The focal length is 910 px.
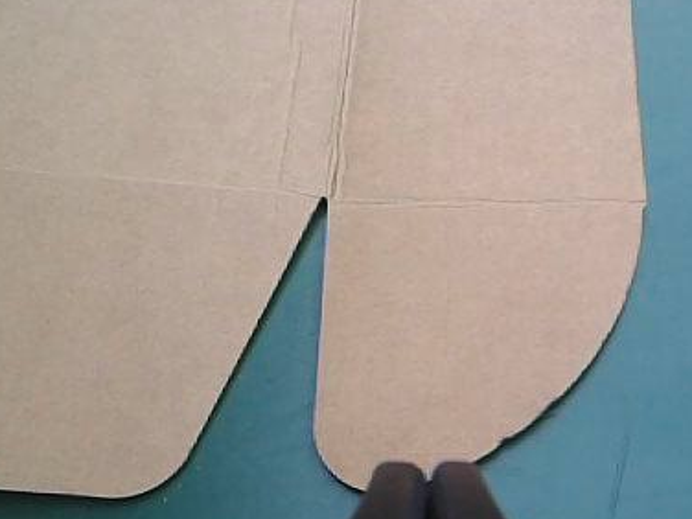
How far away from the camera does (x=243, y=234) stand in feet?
0.94

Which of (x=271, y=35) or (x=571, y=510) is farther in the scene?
(x=271, y=35)

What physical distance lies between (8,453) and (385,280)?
11.5cm

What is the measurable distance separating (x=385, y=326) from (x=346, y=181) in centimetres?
5.4

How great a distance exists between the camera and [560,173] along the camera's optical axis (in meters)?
0.28

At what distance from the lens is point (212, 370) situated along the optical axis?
26.3 cm

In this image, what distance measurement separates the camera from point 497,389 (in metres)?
0.25

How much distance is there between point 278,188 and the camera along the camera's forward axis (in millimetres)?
293

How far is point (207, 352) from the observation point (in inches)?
10.47

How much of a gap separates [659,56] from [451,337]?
128mm

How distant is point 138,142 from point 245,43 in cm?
5.4

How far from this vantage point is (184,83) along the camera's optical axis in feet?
1.05

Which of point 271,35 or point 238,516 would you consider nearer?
point 238,516

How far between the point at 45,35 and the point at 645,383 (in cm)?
24.1

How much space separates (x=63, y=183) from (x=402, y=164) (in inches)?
4.32

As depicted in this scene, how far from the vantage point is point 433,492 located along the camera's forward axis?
0.348 ft

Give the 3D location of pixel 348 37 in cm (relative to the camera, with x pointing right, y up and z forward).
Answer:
(0.1, 7.8, 32.5)

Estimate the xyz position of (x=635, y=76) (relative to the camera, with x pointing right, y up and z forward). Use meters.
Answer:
(0.097, 0.061, 0.301)

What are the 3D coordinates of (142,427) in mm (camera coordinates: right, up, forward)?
(-56, -47, 256)

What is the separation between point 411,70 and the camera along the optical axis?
314 millimetres
